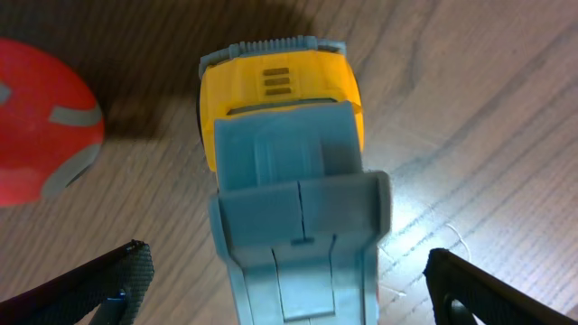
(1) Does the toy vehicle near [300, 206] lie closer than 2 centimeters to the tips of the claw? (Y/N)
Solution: N.
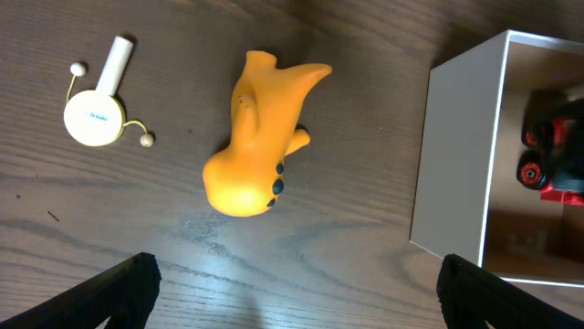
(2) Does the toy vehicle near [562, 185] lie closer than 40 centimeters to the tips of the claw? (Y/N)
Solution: Y.
